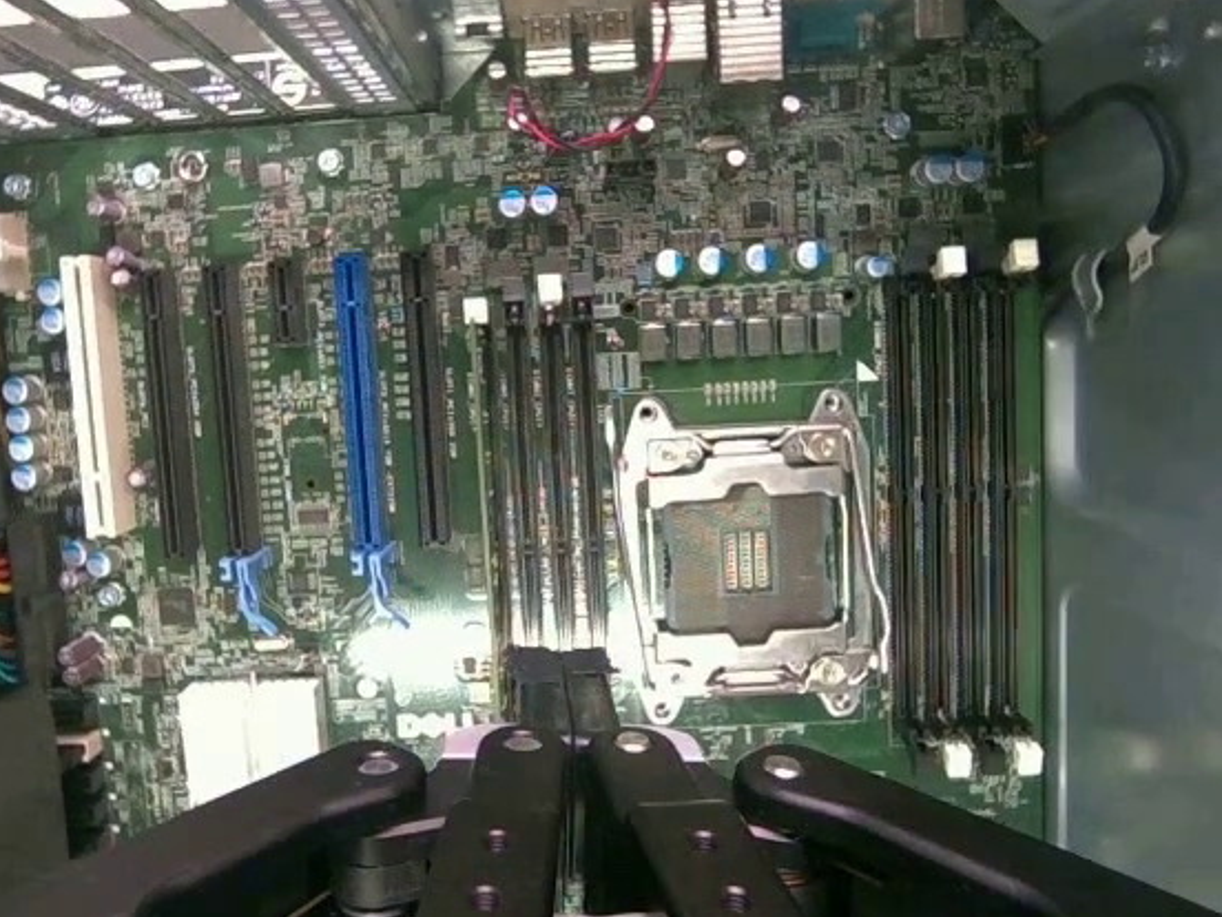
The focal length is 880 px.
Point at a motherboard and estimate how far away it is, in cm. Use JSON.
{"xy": [395, 397], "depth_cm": 27.3}
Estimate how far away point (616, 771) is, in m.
0.10
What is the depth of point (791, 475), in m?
0.26
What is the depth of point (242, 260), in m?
0.27
